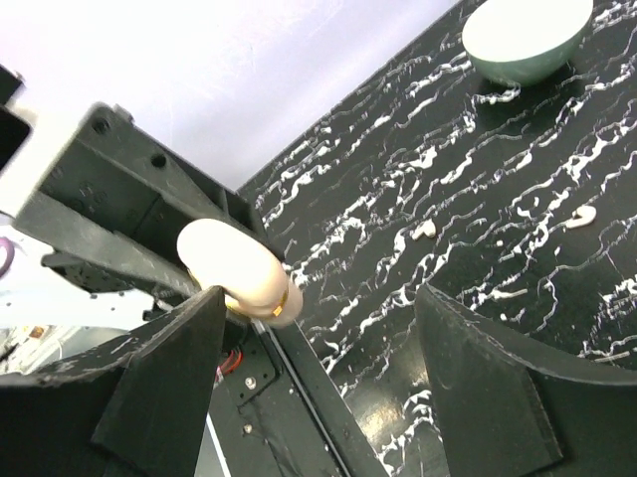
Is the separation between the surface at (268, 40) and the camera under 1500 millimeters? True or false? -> True
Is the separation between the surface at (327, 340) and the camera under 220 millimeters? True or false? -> False
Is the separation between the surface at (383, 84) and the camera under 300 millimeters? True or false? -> False
